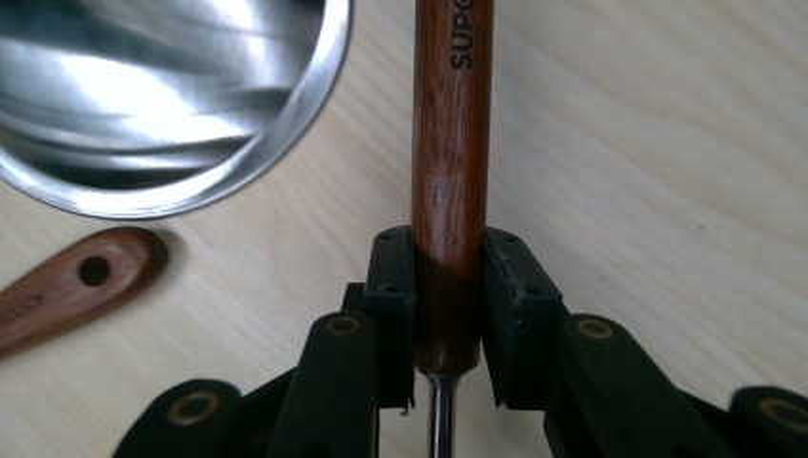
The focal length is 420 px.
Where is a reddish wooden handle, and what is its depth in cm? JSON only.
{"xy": [90, 279], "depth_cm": 12.6}
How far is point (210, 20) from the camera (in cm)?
13.6
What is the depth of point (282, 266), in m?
0.136
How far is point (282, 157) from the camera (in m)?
0.138
